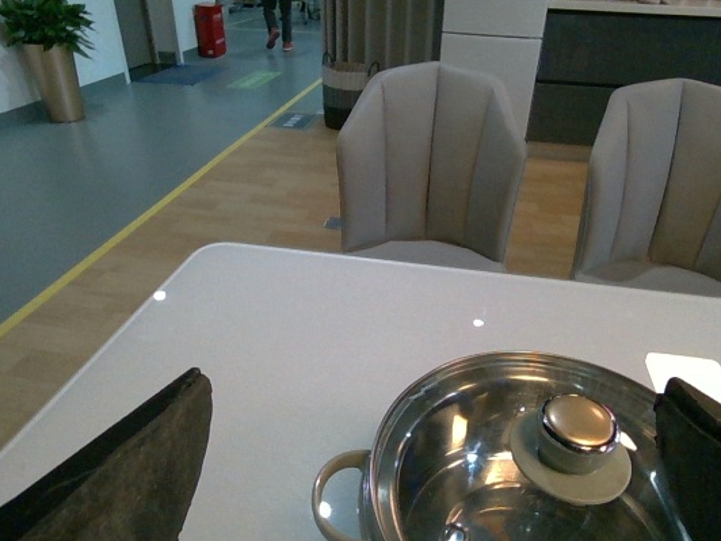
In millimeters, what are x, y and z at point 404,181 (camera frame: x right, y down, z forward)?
(122, -245, 1486)

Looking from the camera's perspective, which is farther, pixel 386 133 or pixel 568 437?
pixel 386 133

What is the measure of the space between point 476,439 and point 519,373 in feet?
0.203

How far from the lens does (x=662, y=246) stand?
1.401 m

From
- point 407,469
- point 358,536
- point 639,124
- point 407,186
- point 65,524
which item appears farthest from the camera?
point 407,186

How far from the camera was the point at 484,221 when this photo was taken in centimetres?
142.5

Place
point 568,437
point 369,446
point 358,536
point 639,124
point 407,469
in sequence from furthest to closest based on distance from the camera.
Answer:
point 639,124 → point 369,446 → point 358,536 → point 407,469 → point 568,437

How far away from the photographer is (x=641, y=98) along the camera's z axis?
127.7cm

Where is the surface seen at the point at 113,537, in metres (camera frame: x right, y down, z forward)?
(-0.033, 0.035, 0.072)

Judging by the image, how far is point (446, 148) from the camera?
4.716 feet

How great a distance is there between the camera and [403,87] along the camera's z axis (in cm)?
140.5

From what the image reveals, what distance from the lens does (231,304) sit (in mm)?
754

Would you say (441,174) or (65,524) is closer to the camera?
(65,524)

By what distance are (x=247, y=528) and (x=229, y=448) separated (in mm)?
93

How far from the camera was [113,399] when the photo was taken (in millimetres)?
596

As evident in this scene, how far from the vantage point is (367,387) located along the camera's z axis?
614mm

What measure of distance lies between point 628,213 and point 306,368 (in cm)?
105.7

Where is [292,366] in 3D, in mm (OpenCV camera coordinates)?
(-81, 114, 645)

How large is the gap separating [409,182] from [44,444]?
112.8 centimetres

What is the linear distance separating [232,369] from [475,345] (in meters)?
0.299

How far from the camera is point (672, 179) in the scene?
1325mm

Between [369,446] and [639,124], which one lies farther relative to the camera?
[639,124]

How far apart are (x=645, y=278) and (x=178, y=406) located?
1487 millimetres
